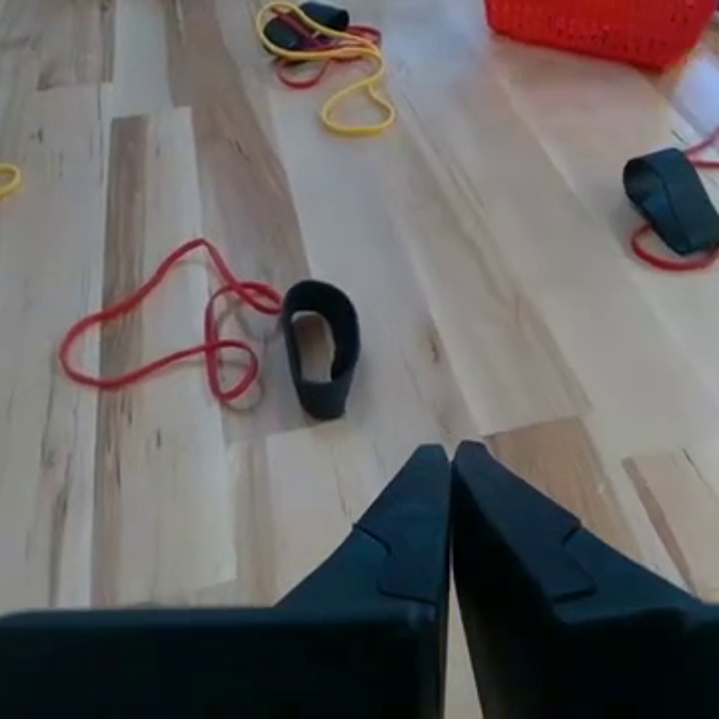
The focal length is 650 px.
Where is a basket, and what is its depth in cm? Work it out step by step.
Position in the image: (642, 32)
Edges: (504, 34), (700, 34)
Size in the image = 700 - 504 = 196 px
Physical size ≈ 11.7 cm
Distance = focal length * physical size / size in the image = 650 * 11.7 / 196 = 38.8 cm
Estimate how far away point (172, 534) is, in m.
0.205
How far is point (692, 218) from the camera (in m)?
0.283
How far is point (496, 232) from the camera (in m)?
0.299
